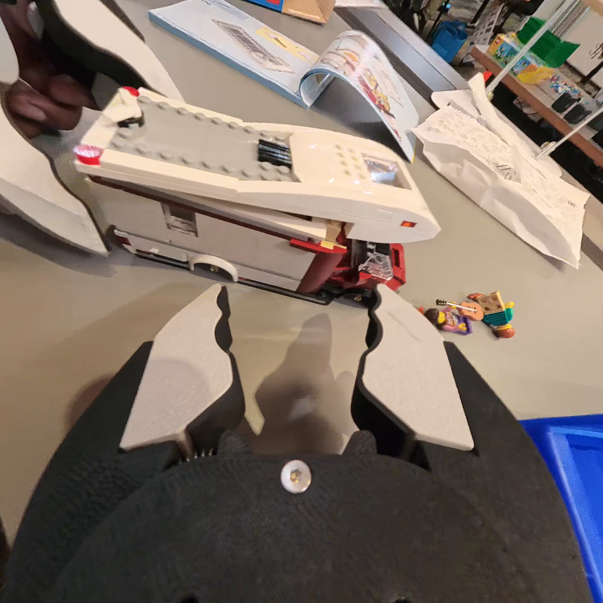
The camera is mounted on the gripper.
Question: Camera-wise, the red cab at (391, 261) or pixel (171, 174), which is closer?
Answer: pixel (171, 174)

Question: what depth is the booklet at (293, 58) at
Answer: 32.6 centimeters

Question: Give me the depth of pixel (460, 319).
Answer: 21.4 centimeters

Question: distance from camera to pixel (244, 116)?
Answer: 25.7 centimeters

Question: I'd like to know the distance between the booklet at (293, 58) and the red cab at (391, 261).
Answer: 34.0 centimeters

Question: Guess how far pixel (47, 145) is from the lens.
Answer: 17.9 centimeters

